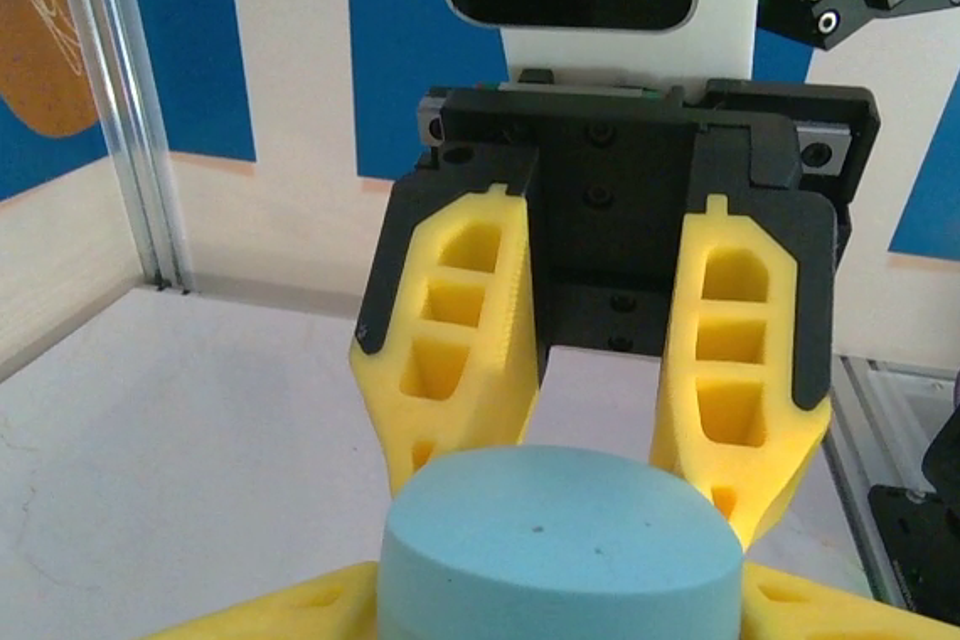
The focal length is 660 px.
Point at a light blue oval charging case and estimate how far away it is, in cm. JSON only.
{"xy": [560, 585], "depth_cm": 5.7}
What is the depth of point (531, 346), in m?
0.131
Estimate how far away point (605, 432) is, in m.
0.576
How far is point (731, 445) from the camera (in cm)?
11.0
